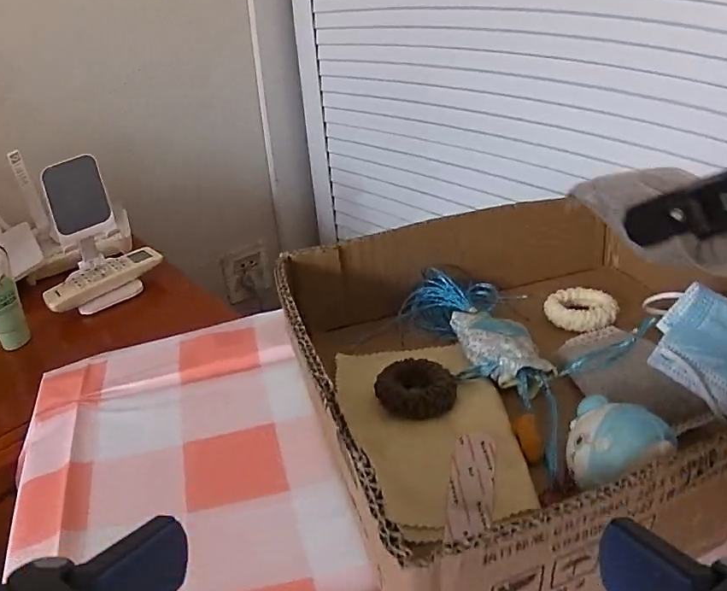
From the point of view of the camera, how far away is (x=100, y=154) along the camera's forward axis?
856mm

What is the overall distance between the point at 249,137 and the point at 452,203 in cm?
37.2

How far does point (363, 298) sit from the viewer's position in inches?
16.51

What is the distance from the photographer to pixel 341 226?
106.2cm

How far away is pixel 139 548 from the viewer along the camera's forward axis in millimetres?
110

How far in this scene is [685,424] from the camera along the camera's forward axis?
0.899ft

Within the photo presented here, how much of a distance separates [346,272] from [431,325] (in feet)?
0.213

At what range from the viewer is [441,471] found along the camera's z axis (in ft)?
0.936

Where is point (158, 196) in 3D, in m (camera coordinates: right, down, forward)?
(-0.314, -0.156, 0.939)

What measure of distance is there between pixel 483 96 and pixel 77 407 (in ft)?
1.817

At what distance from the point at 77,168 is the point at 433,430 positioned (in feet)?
1.674

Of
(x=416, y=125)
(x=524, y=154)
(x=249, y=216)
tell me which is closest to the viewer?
(x=524, y=154)

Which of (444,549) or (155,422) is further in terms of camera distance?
(155,422)

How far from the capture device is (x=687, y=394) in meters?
0.287

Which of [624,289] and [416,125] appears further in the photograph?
[416,125]

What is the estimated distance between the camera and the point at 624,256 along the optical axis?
44.7 cm

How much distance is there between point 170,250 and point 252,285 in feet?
0.559

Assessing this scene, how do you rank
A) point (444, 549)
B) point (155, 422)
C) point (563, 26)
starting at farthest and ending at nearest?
point (563, 26)
point (155, 422)
point (444, 549)

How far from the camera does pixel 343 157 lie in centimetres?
98.2

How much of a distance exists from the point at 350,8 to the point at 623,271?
58.4cm

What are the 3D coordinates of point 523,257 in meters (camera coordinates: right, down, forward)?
(0.113, -0.028, 0.443)

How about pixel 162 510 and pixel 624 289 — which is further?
pixel 624 289

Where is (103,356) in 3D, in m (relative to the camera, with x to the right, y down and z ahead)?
(-0.196, 0.042, 0.451)
